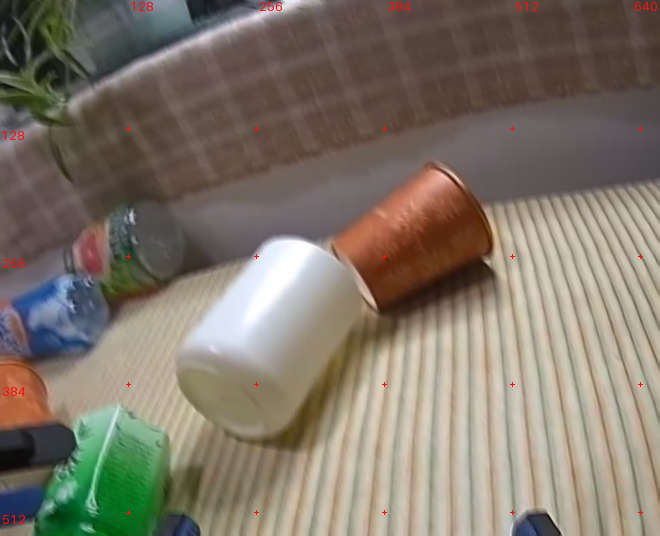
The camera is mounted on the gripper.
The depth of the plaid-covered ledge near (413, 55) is 16.0 inches.
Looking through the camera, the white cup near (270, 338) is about 10.4 inches away.
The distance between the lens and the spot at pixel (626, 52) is 14.6 inches.
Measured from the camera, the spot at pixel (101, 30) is 20.7 inches away.
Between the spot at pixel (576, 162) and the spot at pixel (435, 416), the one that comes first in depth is the spot at pixel (435, 416).
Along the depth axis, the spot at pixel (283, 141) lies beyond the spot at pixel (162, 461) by 7.9 inches.
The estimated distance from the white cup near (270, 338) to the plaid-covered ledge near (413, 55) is 10.5 inches.
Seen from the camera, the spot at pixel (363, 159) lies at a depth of 18.2 inches.
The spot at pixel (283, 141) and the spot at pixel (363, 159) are 2.7 inches apart.
